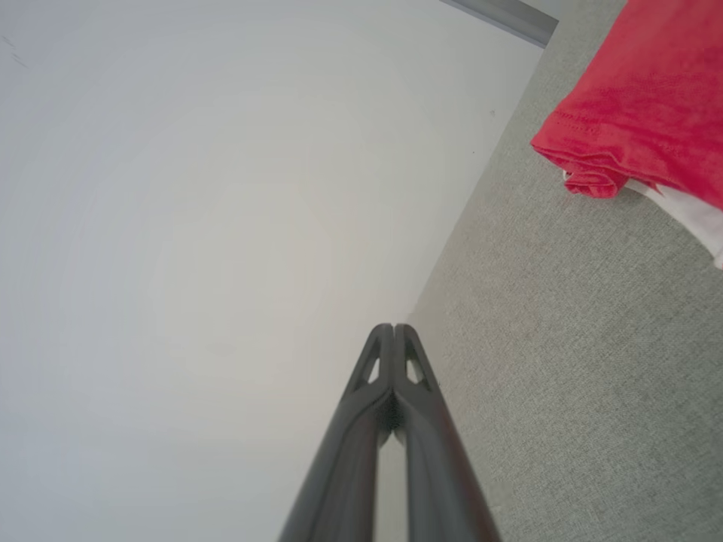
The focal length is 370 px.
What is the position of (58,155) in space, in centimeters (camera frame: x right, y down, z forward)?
(-47.6, -18.2, 60.2)

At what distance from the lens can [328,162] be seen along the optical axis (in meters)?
0.607

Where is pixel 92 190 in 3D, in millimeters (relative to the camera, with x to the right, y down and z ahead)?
(-442, -133, 632)

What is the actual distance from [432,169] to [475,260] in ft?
1.053

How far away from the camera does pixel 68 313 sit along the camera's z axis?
2.144ft

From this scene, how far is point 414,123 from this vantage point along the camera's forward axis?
0.573 metres

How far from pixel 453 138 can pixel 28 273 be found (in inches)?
28.37

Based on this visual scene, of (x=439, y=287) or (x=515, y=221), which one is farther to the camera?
(x=439, y=287)

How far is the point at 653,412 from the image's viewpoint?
0.145m

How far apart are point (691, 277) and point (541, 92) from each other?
235 millimetres

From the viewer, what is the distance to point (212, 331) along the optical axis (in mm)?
692

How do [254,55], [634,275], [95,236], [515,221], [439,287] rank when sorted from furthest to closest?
[95,236] → [254,55] → [439,287] → [515,221] → [634,275]

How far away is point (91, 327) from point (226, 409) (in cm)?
27.9

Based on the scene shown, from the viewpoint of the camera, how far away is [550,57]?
1.036 ft

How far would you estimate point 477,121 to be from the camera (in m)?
0.569

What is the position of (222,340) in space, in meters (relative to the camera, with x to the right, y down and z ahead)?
(-0.251, 0.127, 0.693)

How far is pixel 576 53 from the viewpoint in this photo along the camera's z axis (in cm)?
27.0

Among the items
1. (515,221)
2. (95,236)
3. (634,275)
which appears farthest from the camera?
(95,236)

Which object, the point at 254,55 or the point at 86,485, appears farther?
the point at 86,485

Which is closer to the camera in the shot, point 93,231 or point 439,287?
point 439,287

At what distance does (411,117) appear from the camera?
56.8cm

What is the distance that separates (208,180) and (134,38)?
0.693 ft

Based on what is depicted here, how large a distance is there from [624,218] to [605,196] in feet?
0.070
